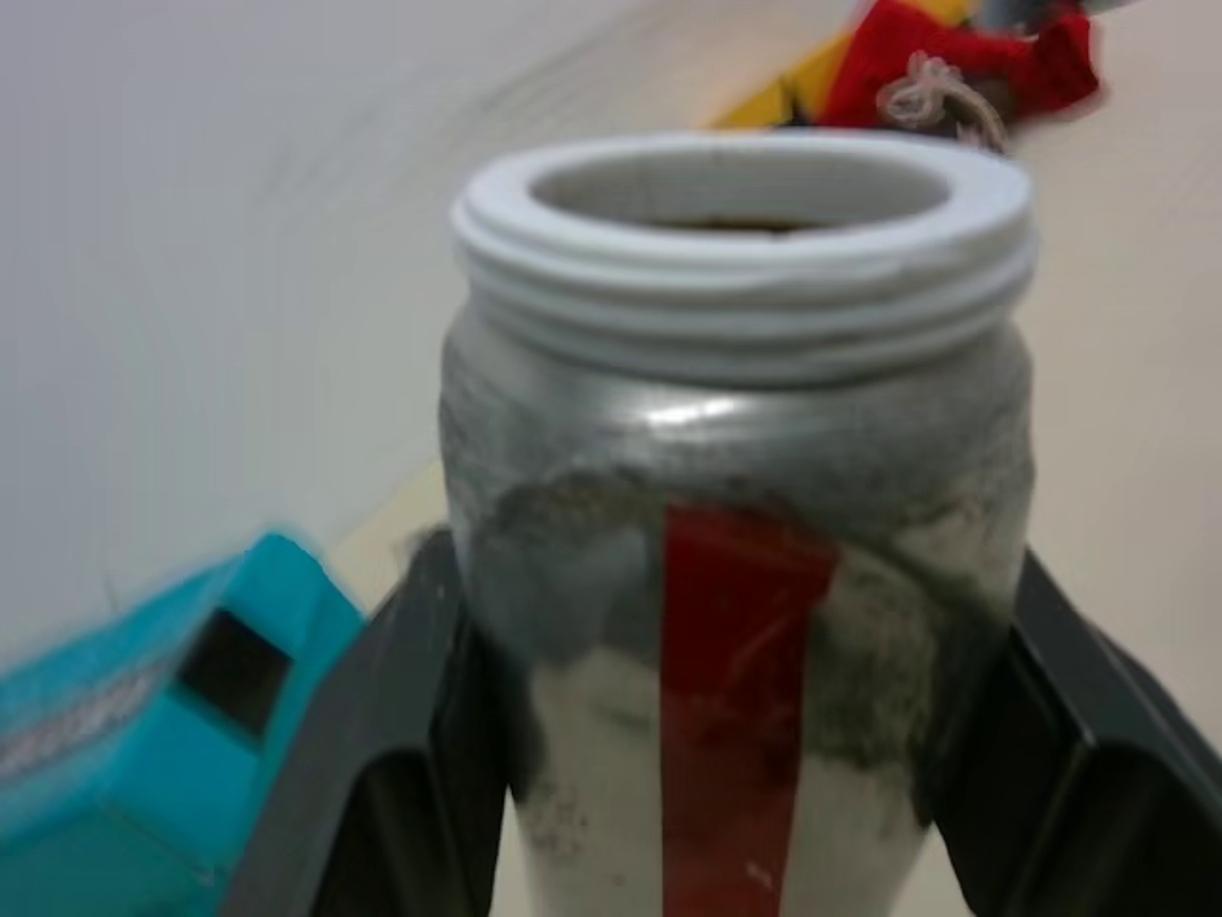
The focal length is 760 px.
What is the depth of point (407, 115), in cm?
52.2
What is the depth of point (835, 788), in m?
0.063
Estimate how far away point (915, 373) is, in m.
0.059
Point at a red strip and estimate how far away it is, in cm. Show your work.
Pixel: (711, 784)
Edges: (661, 711), (801, 717)
Size in pixels = √((801 - 661)² + (717 - 711)²) = 140 px
Actual size ≈ 1.1 cm
Depth = focal length × actual size / size in pixels = 760 × 1.1 / 140 = 6.0 cm
